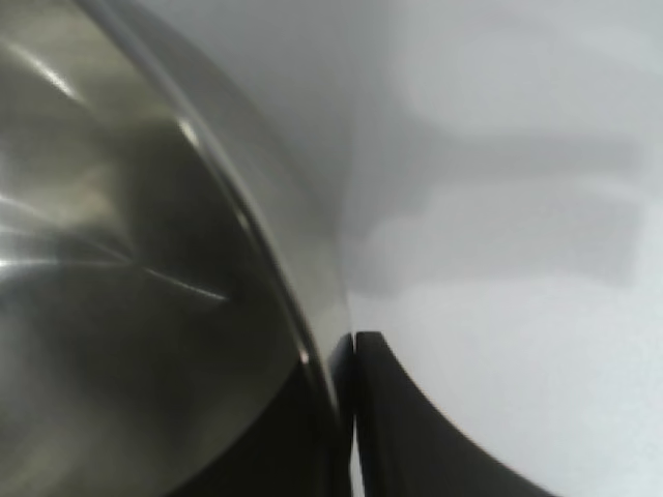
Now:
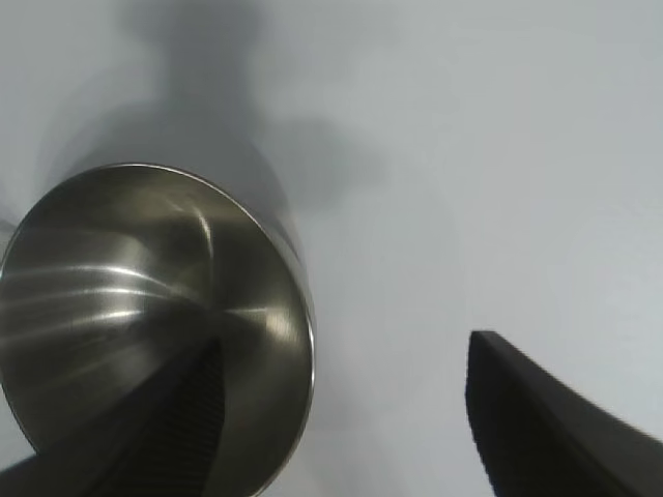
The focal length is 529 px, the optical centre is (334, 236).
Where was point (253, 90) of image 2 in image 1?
out of view
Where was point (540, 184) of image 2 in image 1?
out of view
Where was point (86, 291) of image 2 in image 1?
out of view
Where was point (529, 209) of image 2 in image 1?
out of view
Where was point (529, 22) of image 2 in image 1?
out of view
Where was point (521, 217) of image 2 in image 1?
out of view
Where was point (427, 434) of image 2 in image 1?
out of view
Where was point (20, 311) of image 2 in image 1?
out of view
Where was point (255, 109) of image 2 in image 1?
out of view
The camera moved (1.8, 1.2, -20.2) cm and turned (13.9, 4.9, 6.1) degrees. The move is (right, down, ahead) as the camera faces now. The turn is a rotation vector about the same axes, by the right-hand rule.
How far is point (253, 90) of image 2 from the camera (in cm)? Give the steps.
In image 1: out of view, so can't triangulate
Depth by eye: about 37.8 cm
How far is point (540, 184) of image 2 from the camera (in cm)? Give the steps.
In image 1: out of view, so can't triangulate
Depth by eye: about 34.1 cm
